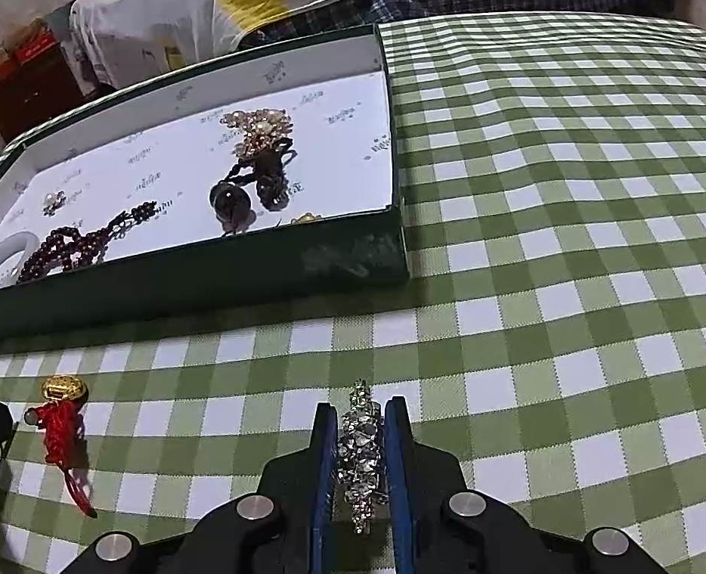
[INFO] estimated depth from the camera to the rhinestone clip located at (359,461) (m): 0.11
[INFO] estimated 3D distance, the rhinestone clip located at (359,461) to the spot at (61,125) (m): 0.38
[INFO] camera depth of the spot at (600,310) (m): 0.14
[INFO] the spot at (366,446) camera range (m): 0.12
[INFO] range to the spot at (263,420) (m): 0.14
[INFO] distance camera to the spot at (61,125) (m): 0.33
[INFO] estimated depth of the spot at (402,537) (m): 0.07
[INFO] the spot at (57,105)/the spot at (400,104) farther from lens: spot at (57,105)
